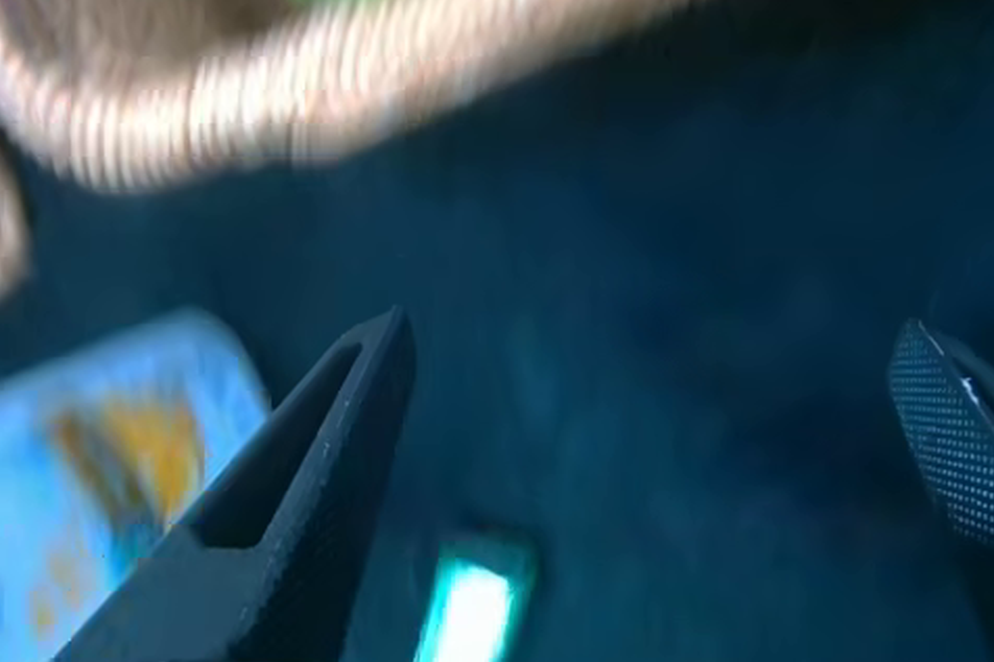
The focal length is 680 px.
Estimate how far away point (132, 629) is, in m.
0.071
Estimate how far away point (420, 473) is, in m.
0.219
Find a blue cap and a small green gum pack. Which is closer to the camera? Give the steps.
Blue cap: pixel (74, 491), depth ≈ 15.2 cm
Small green gum pack: pixel (460, 642), depth ≈ 22.2 cm
Compare the depths: 15.2 < 22.2
Closer to the camera: blue cap
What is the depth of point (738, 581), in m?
0.220
